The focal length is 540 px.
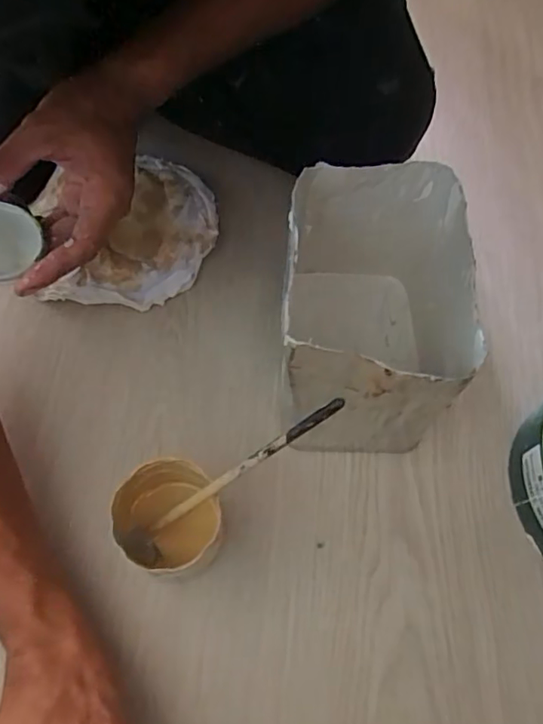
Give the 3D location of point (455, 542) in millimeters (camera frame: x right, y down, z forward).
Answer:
(129, 126, 378)

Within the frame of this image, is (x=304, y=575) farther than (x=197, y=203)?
No

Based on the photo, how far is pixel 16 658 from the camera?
285 millimetres

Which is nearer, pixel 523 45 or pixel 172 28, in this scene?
pixel 172 28

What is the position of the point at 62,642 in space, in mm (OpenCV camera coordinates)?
(-111, 149, 287)

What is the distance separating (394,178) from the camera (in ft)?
1.215

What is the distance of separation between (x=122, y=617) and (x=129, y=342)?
0.203 metres

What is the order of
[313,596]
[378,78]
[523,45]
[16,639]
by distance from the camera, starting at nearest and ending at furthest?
[16,639]
[313,596]
[378,78]
[523,45]

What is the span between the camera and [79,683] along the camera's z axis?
27.5cm

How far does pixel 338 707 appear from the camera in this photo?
32.9 centimetres

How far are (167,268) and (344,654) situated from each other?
1.044 feet

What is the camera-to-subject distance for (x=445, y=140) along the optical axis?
1.907 feet

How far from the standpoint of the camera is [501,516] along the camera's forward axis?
390 millimetres

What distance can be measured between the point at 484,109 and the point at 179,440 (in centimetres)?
49.8

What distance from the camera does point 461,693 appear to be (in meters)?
0.336

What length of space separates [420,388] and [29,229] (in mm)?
255

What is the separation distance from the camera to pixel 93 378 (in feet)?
1.387

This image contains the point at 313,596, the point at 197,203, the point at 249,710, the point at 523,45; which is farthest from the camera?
the point at 523,45

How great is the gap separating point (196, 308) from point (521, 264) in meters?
0.305

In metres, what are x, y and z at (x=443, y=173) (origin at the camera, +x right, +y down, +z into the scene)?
(0.115, -0.126, 0.363)

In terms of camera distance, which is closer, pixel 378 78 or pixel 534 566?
pixel 534 566

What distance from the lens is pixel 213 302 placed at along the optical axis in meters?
0.463

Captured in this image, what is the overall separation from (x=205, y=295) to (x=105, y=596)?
0.244m
